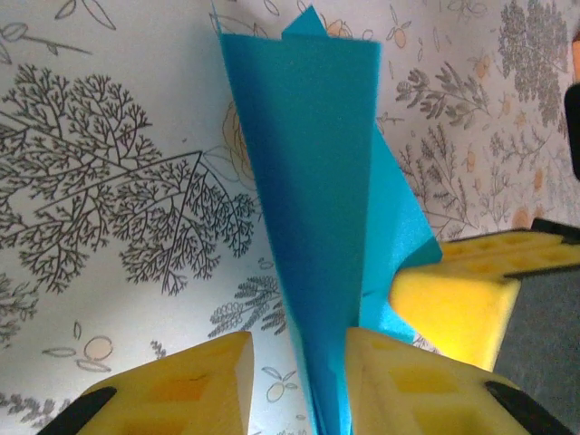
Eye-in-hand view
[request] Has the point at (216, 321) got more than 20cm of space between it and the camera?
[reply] No
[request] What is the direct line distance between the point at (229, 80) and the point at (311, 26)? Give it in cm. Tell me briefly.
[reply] Straight-line distance, the point at (229, 80) to the point at (311, 26): 4.1cm.
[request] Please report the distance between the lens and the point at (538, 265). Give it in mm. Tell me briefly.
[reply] Measured from the camera, the point at (538, 265) is 111mm away.
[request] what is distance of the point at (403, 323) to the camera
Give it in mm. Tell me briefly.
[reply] The distance between the lens and the point at (403, 323) is 133mm.
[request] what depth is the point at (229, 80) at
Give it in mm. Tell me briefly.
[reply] The point at (229, 80) is at a depth of 122mm.
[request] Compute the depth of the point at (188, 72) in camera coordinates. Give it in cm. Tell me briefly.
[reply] From where the picture was taken, the point at (188, 72) is about 11.4cm away.
